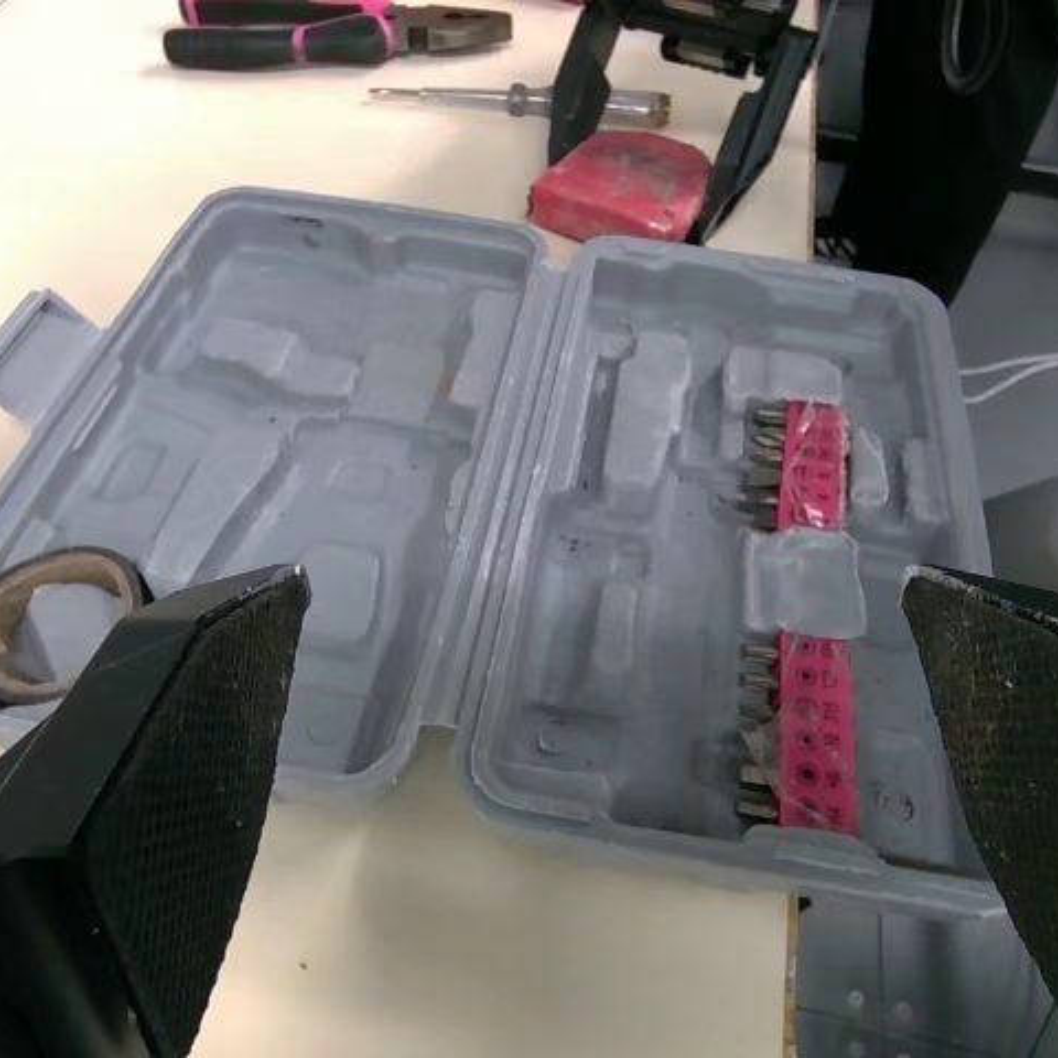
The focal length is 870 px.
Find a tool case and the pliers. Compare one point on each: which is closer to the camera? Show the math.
Tool case: at (488, 439), depth: about 23.1 cm
Pliers: at (263, 34), depth: about 37.6 cm
Compare the depths: 23.1 < 37.6
Closer to the camera: tool case
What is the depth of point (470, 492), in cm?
22.0
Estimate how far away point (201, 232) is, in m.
0.282
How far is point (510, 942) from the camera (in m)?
0.174
